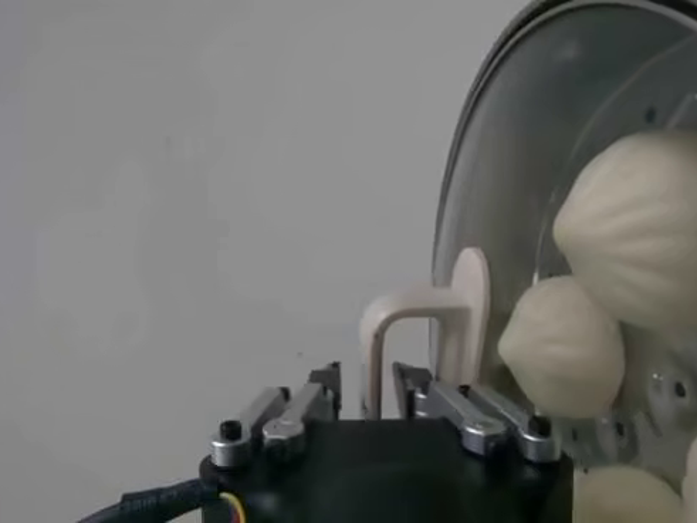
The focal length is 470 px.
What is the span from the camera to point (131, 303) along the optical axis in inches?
19.88

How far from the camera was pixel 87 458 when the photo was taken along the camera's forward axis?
1.707 ft

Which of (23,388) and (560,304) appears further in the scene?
(23,388)

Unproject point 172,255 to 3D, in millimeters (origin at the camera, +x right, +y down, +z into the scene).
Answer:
(-189, -7, 501)

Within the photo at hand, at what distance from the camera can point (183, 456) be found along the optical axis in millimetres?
524

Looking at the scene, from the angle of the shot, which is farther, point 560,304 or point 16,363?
point 16,363

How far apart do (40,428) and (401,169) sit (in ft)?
1.621

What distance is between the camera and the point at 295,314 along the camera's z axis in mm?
514

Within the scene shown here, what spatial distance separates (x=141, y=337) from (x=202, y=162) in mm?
202

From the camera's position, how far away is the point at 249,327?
51.3cm

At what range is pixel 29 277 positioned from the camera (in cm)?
49.9

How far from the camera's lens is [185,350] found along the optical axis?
1.680 ft

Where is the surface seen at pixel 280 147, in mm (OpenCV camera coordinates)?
(-72, -120, 495)

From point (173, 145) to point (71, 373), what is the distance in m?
0.275

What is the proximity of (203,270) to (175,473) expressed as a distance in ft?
0.776

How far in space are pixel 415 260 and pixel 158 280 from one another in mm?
280

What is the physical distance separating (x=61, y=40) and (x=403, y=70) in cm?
35.3

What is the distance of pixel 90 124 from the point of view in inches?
19.02

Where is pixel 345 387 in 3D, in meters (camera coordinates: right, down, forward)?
(-0.003, 0.142, 0.527)

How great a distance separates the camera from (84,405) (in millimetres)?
515
